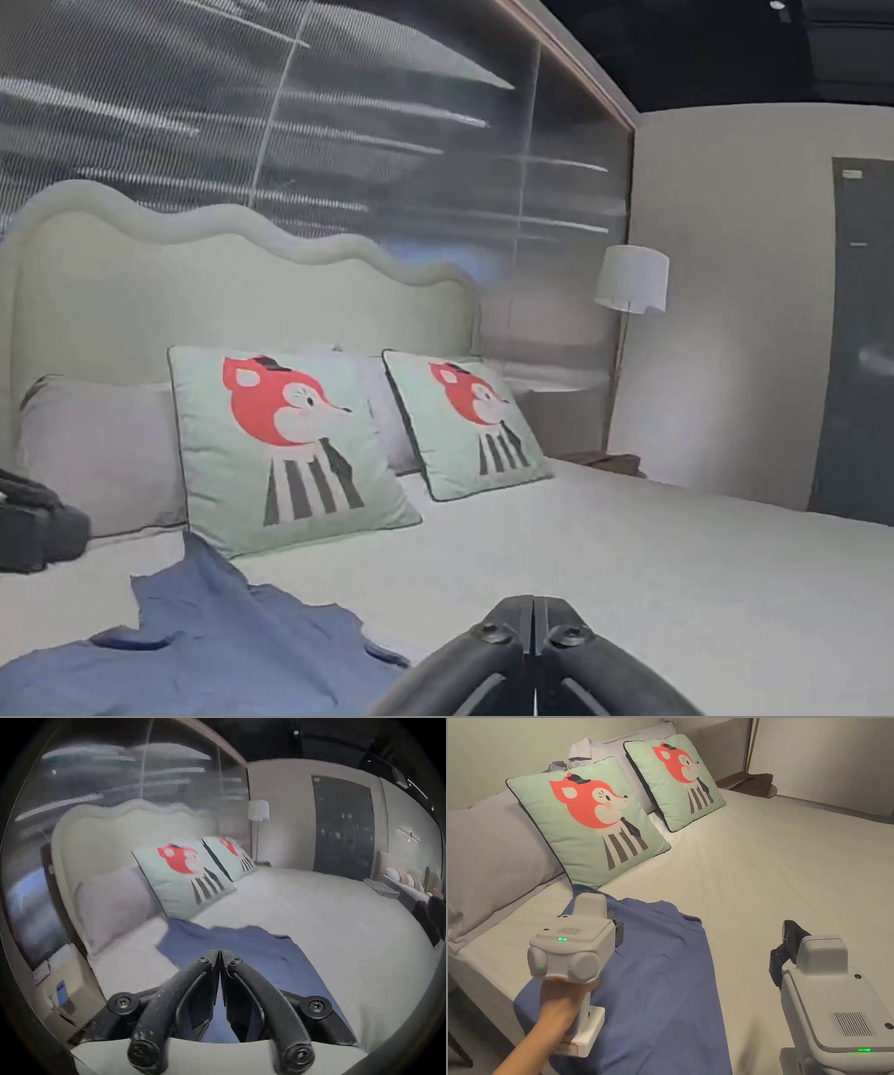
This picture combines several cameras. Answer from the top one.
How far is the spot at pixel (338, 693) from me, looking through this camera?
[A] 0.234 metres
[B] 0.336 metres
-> B
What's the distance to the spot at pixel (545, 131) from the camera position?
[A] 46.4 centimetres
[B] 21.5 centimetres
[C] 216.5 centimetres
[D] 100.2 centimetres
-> C
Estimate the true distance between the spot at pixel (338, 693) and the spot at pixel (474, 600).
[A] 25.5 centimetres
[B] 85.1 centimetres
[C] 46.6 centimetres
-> A
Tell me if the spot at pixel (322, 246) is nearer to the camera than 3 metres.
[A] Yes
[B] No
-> A
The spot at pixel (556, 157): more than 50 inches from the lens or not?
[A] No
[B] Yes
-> B
